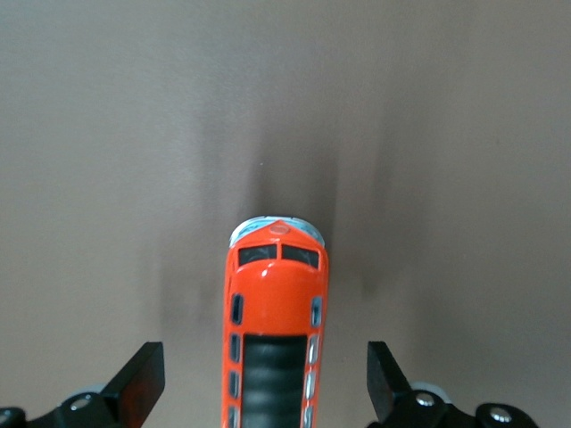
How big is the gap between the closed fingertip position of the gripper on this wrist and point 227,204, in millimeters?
78

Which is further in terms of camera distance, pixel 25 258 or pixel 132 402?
pixel 25 258

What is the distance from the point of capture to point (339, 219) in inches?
7.77

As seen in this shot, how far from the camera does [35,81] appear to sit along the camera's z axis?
175mm

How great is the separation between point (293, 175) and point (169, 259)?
85 millimetres

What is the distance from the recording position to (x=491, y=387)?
0.222m

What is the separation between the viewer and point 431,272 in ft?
0.676

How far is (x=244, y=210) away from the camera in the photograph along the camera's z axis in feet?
0.634

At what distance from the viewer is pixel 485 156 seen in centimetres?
19.6

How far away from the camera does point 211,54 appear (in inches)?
7.02

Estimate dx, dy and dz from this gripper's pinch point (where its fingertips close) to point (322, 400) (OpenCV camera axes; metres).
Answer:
(0.032, 0.053, 0.053)

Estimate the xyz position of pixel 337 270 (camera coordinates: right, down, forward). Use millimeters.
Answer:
(29, 31, 202)

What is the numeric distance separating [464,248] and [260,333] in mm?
133

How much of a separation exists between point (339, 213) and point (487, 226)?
0.293 feet

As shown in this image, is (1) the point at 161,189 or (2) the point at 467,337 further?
(2) the point at 467,337

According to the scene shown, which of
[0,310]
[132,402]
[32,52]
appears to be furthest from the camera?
[0,310]

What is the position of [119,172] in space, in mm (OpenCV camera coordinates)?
(-91, -24, 186)

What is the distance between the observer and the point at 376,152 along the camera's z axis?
0.630ft

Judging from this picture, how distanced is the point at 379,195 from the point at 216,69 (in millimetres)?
112

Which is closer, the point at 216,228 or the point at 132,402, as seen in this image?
the point at 132,402

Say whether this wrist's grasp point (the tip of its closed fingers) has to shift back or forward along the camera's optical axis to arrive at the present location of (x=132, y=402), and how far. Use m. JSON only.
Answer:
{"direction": "back", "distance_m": 0.043}

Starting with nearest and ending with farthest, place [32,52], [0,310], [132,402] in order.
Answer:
[132,402] < [32,52] < [0,310]

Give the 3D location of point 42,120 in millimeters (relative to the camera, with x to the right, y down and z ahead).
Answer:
(-128, -51, 179)

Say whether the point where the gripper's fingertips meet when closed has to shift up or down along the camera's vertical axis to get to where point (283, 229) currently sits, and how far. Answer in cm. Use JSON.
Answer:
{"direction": "up", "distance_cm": 5.7}

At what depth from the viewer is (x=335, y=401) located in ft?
0.713

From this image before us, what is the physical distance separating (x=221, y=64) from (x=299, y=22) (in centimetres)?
4.6

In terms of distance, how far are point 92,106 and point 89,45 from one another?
0.030 m
